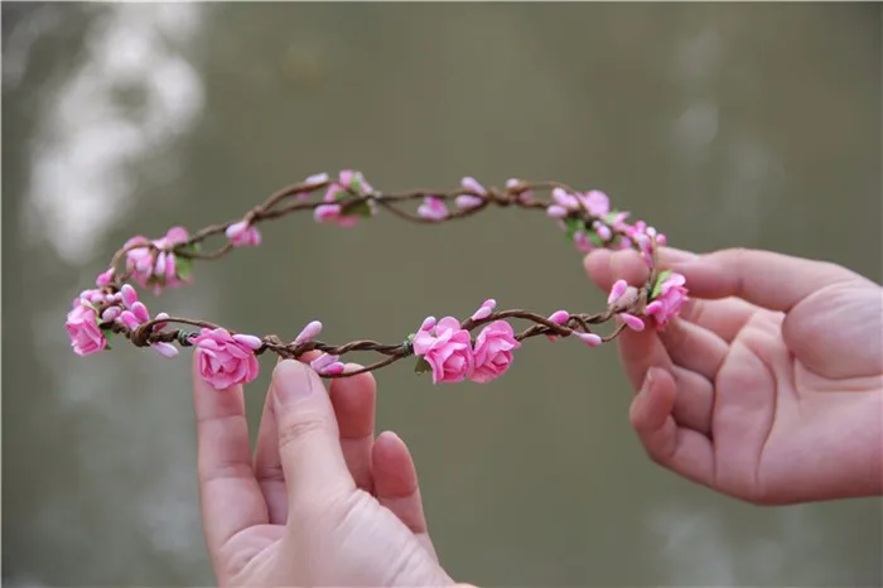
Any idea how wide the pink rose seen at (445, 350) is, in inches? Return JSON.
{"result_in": 0.7}

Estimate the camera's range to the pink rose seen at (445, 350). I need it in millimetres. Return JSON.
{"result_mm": 356}

